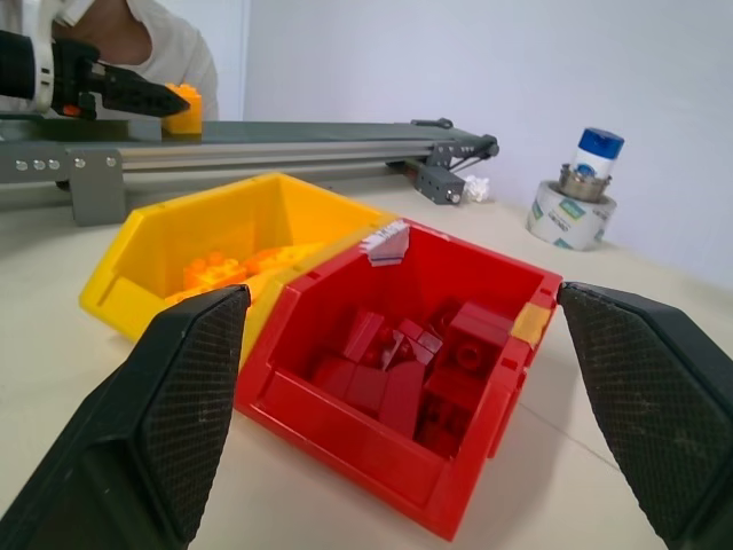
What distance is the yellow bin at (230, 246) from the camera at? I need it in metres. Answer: 0.33 metres
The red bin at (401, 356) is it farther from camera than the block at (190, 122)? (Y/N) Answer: N
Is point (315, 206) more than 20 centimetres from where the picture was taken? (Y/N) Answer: Y
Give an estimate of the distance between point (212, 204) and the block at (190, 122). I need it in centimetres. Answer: 20 centimetres
